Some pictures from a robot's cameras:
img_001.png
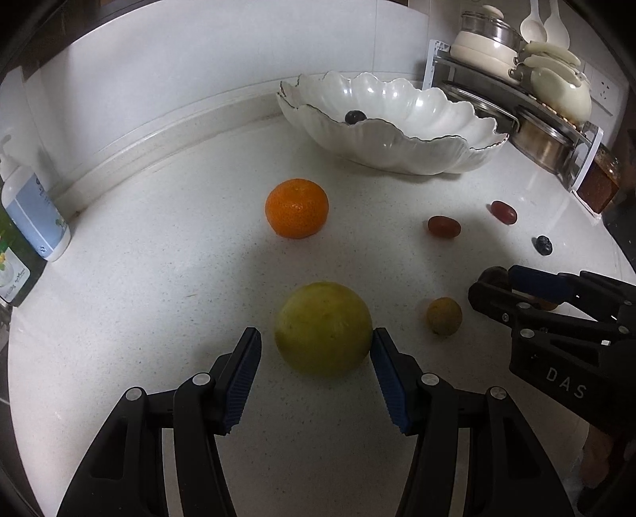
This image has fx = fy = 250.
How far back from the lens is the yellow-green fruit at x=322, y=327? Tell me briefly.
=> Its depth is about 3.9 inches.
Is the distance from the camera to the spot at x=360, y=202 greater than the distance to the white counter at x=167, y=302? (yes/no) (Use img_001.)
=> yes
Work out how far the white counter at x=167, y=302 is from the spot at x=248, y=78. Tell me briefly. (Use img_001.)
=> Straight line: 13.3 inches.
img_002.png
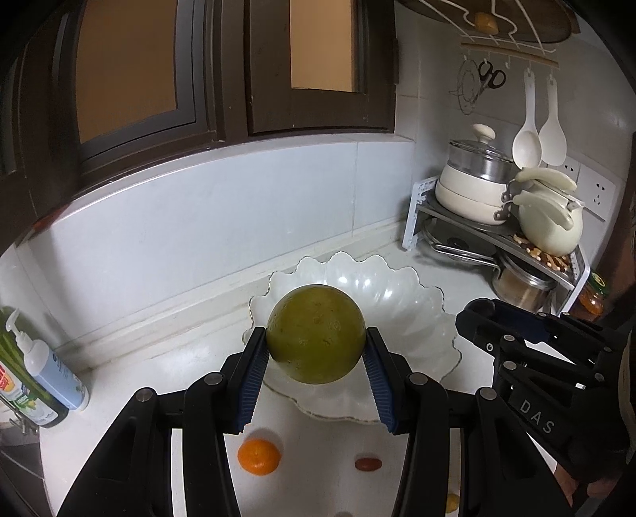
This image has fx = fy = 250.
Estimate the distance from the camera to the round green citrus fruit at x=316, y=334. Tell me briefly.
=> It's about 3.8 inches away.
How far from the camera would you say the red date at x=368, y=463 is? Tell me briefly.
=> About 7.8 inches from the camera.
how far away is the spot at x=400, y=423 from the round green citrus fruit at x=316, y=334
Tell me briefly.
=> I get 1.9 inches.
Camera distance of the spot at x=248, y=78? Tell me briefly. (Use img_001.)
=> About 10.9 inches from the camera.
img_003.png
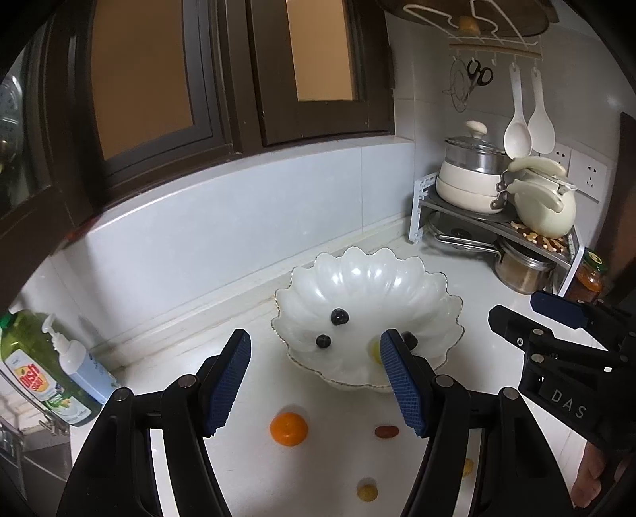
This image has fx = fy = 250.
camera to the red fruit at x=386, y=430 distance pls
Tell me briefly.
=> Roughly 9.5 inches from the viewpoint.
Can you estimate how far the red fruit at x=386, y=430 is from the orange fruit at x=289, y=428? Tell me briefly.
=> Looks like 4.6 inches.
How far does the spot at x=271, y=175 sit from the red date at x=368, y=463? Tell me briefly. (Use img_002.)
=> Close to 15.6 inches.
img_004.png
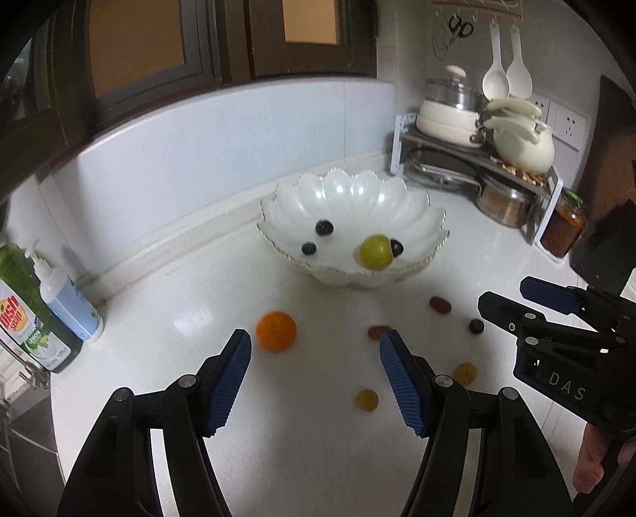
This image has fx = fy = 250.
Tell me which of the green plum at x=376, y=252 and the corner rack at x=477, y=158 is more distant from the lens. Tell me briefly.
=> The corner rack is further.
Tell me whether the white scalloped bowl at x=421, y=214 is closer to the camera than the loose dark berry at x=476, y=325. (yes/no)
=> no
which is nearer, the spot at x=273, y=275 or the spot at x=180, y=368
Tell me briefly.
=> Should be the spot at x=180, y=368.
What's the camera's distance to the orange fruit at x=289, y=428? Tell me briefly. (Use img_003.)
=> Around 9.3 inches.
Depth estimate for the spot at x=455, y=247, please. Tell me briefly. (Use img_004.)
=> Around 15.1 inches.
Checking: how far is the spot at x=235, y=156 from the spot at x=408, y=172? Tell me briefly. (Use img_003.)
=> Estimated: 16.1 inches.
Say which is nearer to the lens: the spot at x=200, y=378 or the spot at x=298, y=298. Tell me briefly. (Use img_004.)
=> Should be the spot at x=200, y=378.
